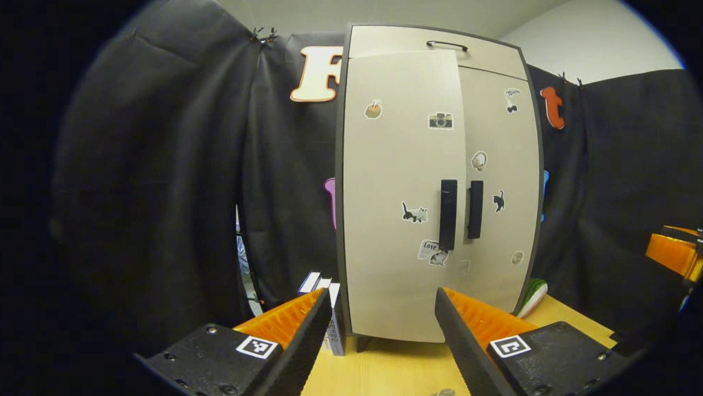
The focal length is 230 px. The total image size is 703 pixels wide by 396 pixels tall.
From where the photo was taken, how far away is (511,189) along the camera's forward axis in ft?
1.44

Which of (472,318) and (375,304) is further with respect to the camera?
(375,304)

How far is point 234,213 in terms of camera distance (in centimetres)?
75.0

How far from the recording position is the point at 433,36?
16.86 inches

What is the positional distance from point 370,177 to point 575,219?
4.035ft

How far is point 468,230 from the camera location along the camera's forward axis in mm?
454

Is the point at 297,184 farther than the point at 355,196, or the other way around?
the point at 297,184

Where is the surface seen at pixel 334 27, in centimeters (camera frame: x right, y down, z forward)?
(-11.8, -87.4, 74.1)

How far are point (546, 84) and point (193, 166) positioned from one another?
1.56 m

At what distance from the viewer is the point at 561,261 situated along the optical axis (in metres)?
0.81

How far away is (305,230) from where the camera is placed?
86.4 cm

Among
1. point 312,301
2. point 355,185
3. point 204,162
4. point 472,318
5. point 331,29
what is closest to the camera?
point 472,318

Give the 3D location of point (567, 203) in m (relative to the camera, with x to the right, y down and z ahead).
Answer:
(1.109, 0.041, 0.763)

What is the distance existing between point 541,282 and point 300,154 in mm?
1117

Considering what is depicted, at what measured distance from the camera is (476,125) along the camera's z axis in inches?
17.02

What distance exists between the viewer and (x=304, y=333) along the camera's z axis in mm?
96

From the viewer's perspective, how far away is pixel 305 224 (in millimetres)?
861

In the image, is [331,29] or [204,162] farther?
[331,29]

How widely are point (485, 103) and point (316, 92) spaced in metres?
0.62

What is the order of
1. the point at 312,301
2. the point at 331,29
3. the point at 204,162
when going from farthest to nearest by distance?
the point at 331,29 → the point at 204,162 → the point at 312,301

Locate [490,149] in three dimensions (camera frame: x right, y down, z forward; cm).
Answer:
(31.7, -12.9, 43.4)

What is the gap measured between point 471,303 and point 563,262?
137.1 cm

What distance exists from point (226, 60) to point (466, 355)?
965mm
